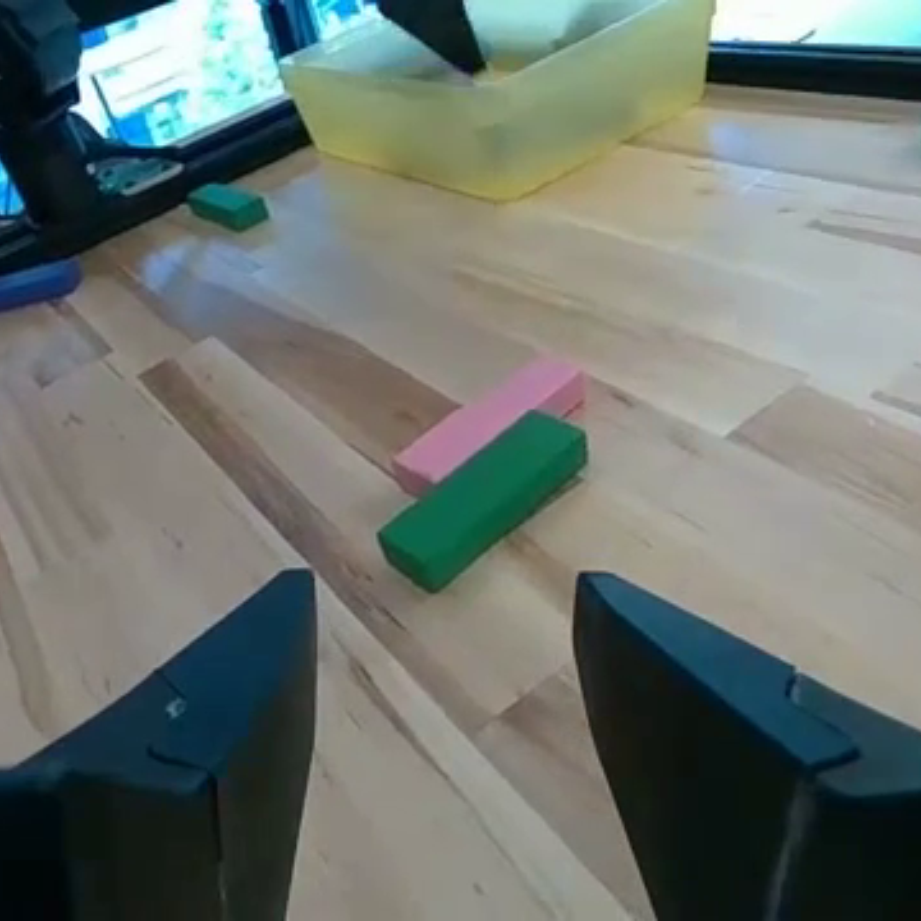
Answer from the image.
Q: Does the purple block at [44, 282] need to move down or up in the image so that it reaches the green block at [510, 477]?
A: Down.
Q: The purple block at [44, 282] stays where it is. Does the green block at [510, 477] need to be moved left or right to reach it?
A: Left.
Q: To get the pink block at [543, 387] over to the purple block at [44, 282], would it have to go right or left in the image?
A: Left.
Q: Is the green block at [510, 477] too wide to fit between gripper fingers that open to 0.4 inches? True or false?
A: True.
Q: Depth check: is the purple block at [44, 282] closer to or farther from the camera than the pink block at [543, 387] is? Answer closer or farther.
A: Farther.
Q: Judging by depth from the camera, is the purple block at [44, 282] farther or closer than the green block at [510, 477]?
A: Farther.
